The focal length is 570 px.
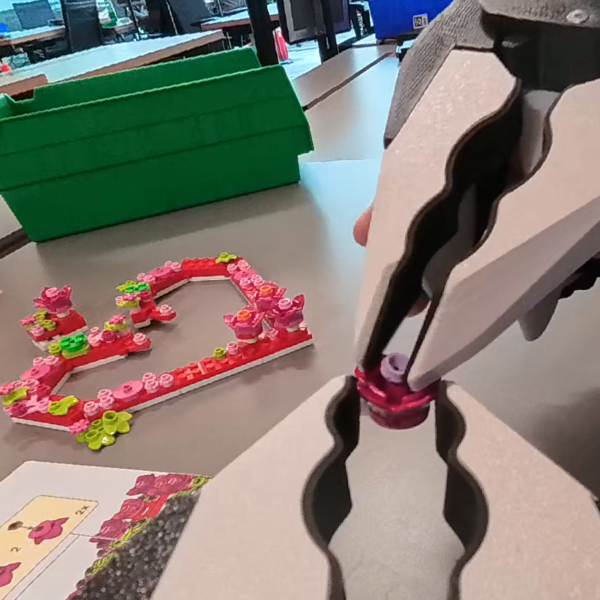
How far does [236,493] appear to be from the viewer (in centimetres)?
9.3

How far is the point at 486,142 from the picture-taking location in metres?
0.167

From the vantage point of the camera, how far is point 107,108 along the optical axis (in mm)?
575

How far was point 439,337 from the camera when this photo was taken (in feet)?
0.433

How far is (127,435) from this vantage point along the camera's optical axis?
301 mm

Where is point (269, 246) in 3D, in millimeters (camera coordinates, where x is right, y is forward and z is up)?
(-20, 498, 36)

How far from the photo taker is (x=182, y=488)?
0.828 ft

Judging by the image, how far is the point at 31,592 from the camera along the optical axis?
210 mm

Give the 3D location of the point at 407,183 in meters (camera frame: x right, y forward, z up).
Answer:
(0.030, 0.159, 0.028)

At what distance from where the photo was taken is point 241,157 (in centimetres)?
61.4

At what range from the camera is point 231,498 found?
92 millimetres

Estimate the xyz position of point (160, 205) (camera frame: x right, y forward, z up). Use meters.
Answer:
(-0.127, 0.620, 0.079)
